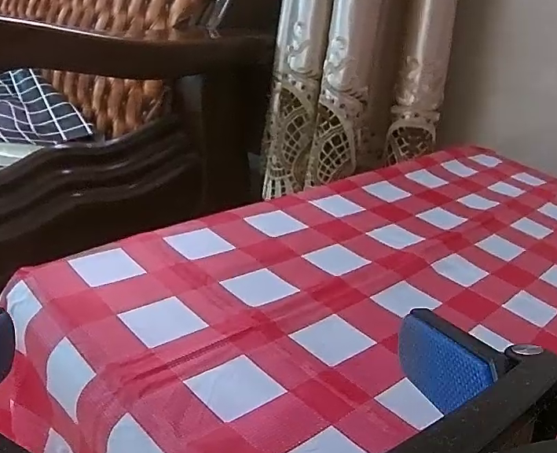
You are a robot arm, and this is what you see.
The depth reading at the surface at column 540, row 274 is 376 millimetres.
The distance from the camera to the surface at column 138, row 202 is 700 millimetres.
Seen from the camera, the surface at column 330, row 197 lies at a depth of 447 millimetres.
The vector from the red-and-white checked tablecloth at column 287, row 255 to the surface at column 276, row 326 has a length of 75 millimetres.
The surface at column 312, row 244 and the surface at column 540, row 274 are 162 millimetres apart.
